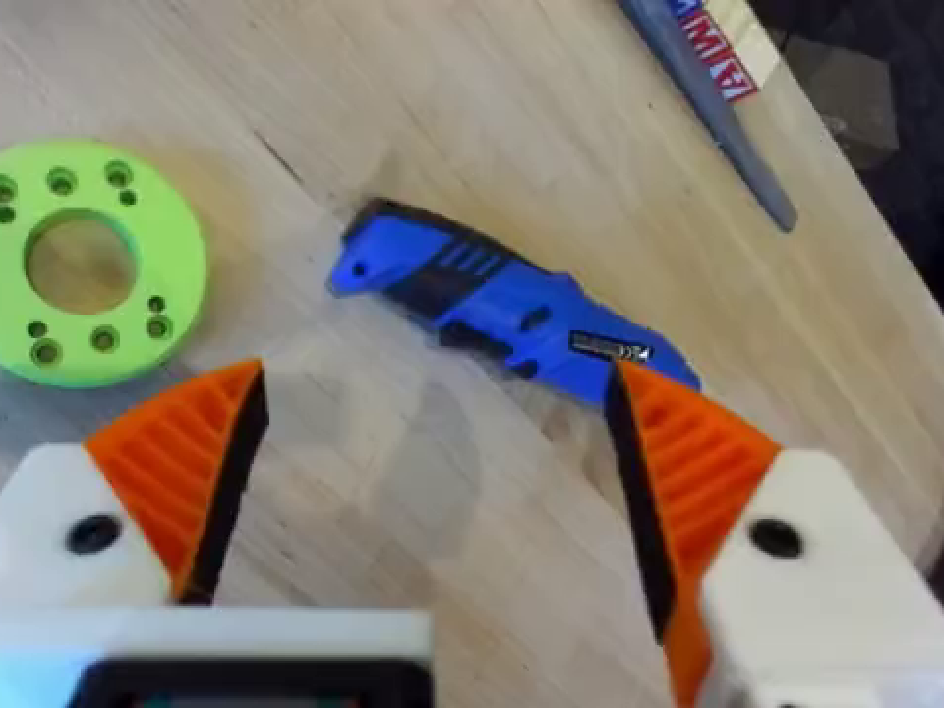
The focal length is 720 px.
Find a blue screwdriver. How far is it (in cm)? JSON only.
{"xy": [514, 313], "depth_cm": 31.4}
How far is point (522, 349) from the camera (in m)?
0.322
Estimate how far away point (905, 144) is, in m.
2.059
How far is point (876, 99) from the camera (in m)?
1.886
